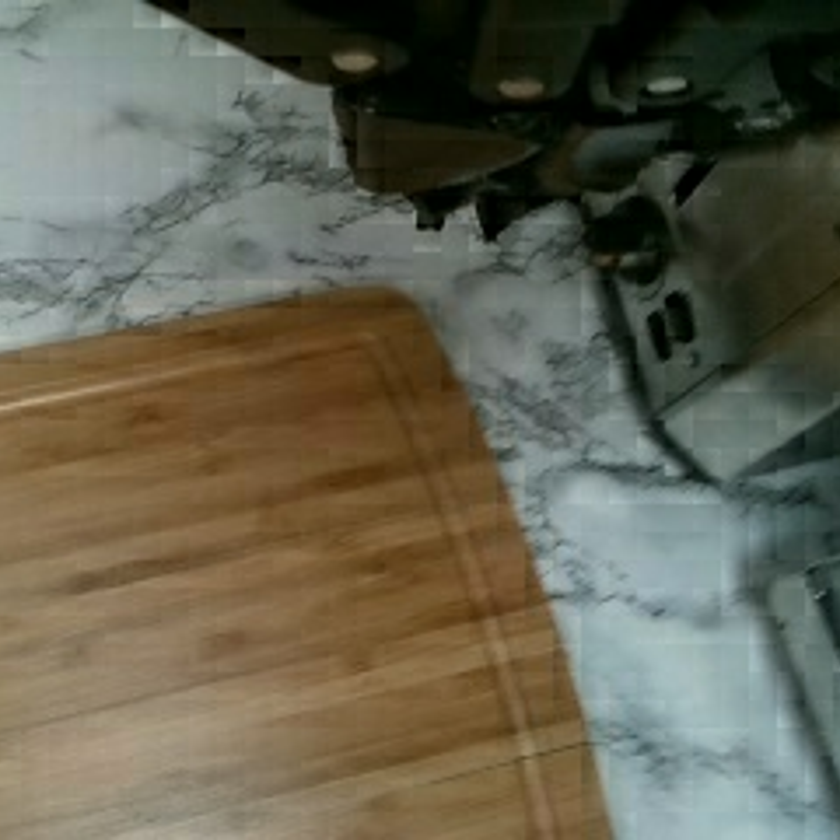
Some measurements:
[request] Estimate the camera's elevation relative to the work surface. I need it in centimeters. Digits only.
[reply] 37.4
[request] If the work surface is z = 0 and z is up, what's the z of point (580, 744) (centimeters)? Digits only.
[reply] 1.6
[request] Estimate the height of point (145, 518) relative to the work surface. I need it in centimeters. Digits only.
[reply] 1.8
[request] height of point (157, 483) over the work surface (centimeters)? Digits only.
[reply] 1.8
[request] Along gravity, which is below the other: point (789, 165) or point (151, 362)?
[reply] point (151, 362)
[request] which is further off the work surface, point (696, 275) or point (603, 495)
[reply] point (696, 275)
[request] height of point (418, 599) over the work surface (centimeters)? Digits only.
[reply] 1.7
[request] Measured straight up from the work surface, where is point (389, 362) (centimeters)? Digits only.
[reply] 1.7
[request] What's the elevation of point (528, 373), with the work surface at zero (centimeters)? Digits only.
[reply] 0.0
